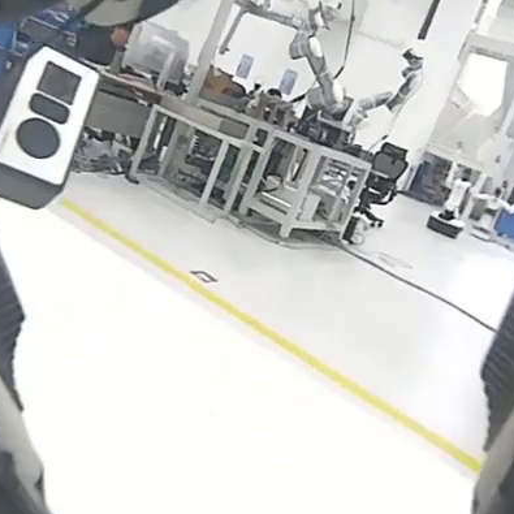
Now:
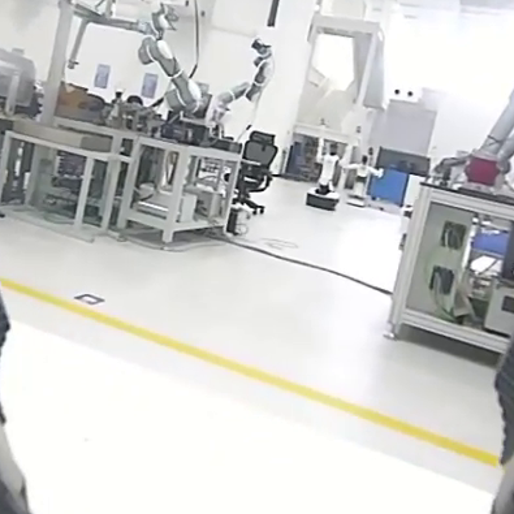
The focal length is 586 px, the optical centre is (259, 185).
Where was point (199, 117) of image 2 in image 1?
[337, 120]
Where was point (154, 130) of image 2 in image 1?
[289, 125]
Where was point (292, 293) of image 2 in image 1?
[399, 314]
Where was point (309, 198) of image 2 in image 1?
[431, 221]
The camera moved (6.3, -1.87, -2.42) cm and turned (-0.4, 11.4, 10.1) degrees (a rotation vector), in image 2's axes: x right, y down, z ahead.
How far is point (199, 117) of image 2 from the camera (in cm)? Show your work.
Match in image 1: (337, 120)
Lens distortion: small
Corrected for the turn = (337, 120) rotated by (0.4, -11.4, -10.1) degrees = (208, 114)
Shift in x = 208 − 199 = 9 px, too small to triangulate
Depth ≈ 461.5 cm
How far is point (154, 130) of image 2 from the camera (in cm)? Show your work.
Match in image 1: (289, 125)
Lens distortion: small
Corrected for the turn = (289, 125) rotated by (0.4, -11.4, -10.1) degrees = (161, 126)
Shift in x = 161 − 154 = 7 px, too small to triangulate
Depth ≈ 442.8 cm
